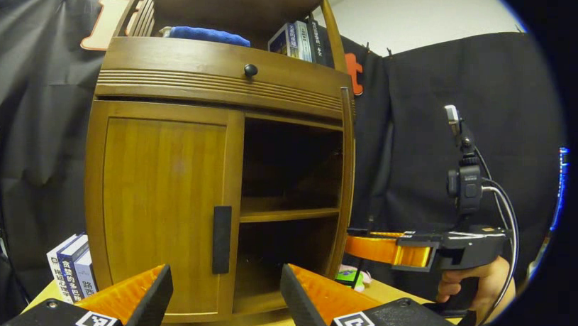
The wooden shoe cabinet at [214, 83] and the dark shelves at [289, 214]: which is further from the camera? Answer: The dark shelves
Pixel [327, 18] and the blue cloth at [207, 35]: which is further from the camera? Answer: Pixel [327, 18]
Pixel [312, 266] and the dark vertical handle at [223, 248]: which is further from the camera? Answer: Pixel [312, 266]
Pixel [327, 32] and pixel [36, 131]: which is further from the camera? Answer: Pixel [327, 32]
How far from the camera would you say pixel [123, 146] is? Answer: Approximately 0.283 m
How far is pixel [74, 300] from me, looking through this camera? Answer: Approximately 0.221 m
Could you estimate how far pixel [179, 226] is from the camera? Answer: Approximately 0.327 m
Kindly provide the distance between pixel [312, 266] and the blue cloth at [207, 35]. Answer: Approximately 0.721 m
